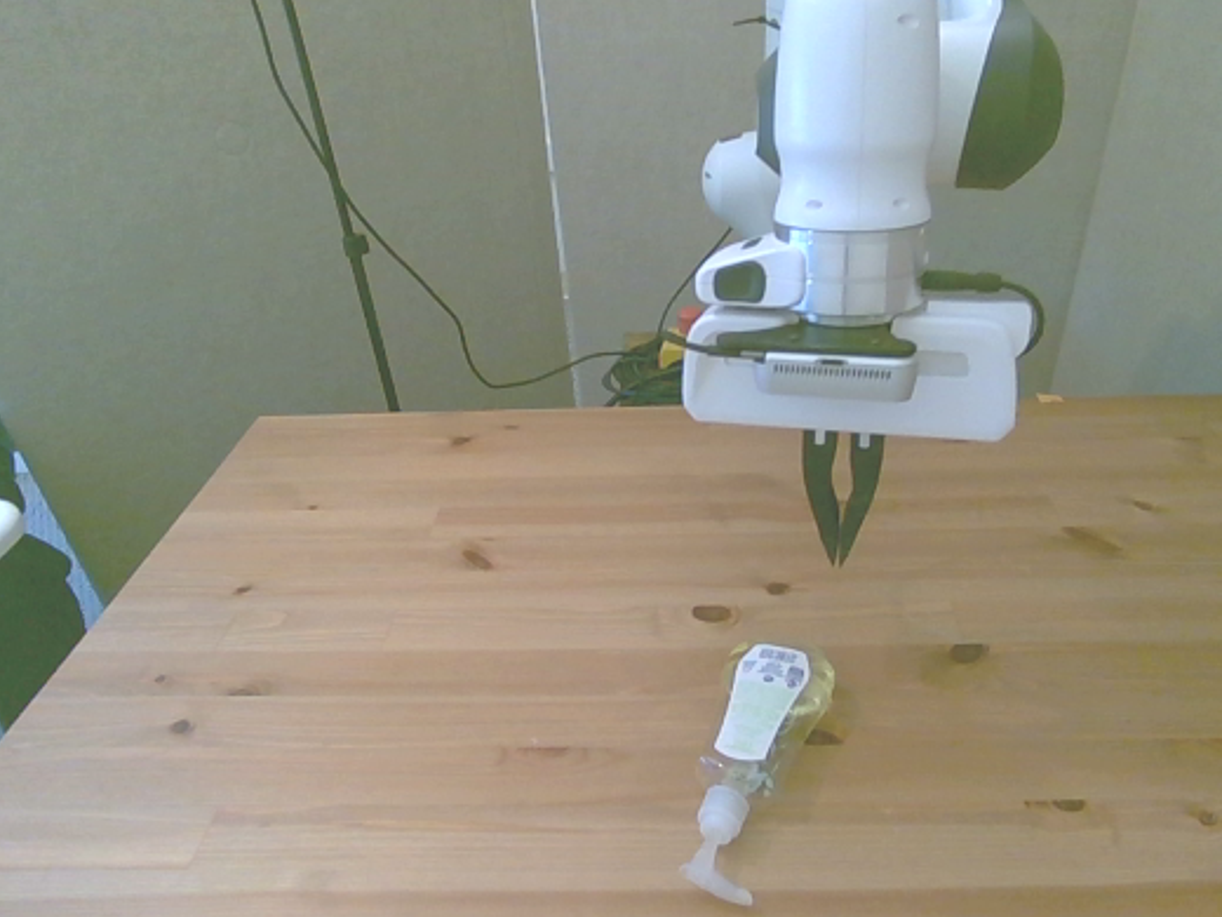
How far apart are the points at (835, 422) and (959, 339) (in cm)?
8.6
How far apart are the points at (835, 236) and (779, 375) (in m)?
0.097
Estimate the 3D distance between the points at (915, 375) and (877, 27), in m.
0.185
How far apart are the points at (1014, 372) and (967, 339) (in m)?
0.032
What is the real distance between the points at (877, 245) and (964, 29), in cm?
15.9
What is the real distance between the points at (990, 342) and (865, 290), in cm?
7.8
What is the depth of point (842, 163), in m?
0.473
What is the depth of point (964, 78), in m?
0.526
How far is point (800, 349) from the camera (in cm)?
54.7
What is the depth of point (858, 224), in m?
0.482
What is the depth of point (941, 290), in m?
0.522
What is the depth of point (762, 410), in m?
0.566
